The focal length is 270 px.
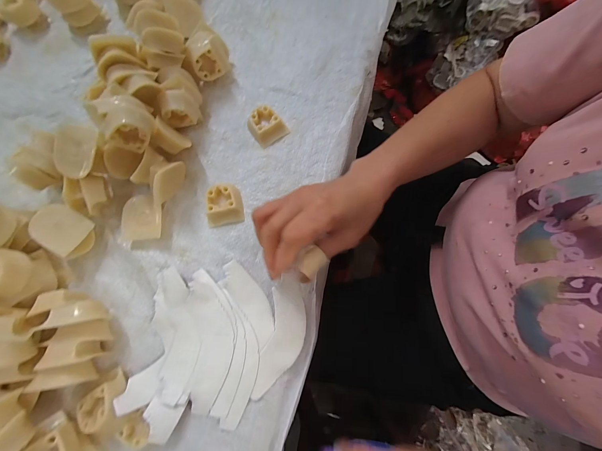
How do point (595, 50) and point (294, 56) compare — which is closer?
point (595, 50)

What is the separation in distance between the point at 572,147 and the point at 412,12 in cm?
98.8

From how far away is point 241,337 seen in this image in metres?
0.253

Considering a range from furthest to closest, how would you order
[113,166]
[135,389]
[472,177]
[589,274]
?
[472,177] > [113,166] > [135,389] > [589,274]

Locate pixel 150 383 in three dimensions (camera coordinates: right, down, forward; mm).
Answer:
(-135, 142, 242)

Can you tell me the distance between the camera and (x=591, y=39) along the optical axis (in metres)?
0.194

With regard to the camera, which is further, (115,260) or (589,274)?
(115,260)

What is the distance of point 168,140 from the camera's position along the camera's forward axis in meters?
0.268

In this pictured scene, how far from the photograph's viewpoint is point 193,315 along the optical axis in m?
0.258

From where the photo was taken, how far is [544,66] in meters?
0.222

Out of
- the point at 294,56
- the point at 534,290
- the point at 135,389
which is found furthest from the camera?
the point at 294,56

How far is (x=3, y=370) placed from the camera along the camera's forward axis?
0.201 meters

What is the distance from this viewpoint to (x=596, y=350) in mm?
162

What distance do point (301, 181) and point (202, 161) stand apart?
115mm

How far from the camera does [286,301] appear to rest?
0.260 meters

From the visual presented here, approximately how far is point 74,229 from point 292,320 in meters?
0.225

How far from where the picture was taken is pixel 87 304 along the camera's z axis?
0.230 m

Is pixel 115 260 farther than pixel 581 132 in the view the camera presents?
Yes

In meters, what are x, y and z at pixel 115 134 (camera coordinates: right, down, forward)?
(-0.164, -0.081, 0.239)

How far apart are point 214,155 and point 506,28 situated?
1.118m

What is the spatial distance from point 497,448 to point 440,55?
49.70 inches

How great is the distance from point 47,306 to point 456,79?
4.074 feet

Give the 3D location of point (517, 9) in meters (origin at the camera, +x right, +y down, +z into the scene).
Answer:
(0.681, -0.680, 0.846)
